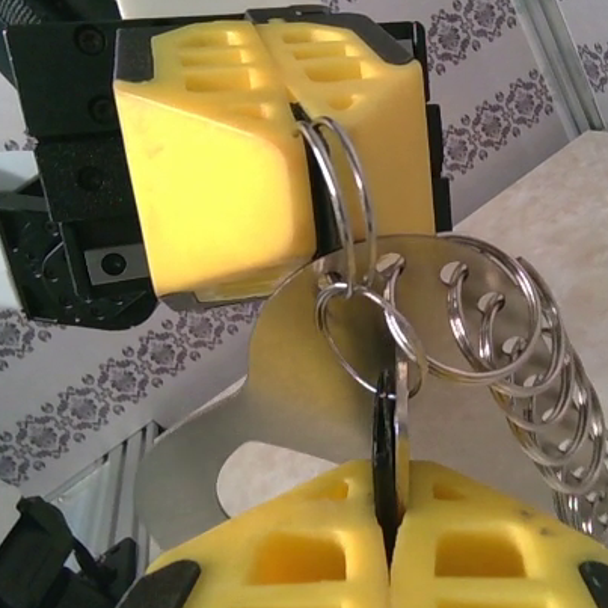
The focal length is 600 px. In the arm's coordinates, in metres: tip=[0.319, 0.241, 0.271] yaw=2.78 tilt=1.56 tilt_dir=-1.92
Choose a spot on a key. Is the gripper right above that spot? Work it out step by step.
Key: at (385, 435)
Going straight down, the gripper lands: below the picture
Error right in the picture ≈ 0.008 m
Error up in the picture ≈ -0.007 m (measured parallel to the ground, though from here the point appears above the landing spot)
Picture right, in the arm's axes = (cos(yaw), sin(yaw)) = (cos(2.78), sin(2.78)) = (-0.935, 0.354)
Picture up, in the arm's axes = (-sin(yaw), cos(yaw)) = (-0.354, -0.935)
Move = error right × picture right + error up × picture up = 0.008 × (-0.935, 0.354) + (-0.007) × (-0.354, -0.935) = (-0.005, 0.009) m
Goal = tip + move = (0.319, 0.241) + (-0.005, 0.009) = (0.314, 0.250) m
Length of the move = √((-0.005)² + 0.009²) = 0.010 m
Lined up (within 0.02 m)? 0.010 < 0.02, so yes
